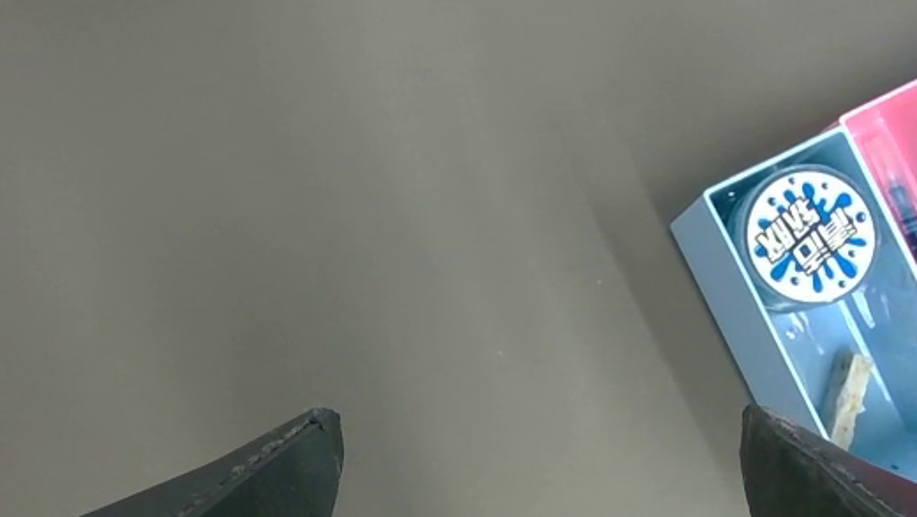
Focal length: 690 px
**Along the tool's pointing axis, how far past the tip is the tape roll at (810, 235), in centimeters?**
around 15.0cm

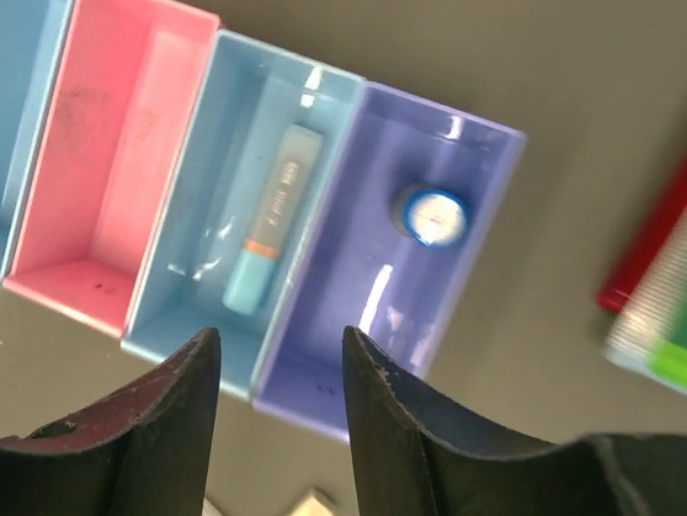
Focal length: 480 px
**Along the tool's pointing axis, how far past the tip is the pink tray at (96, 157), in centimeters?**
around 16.5cm

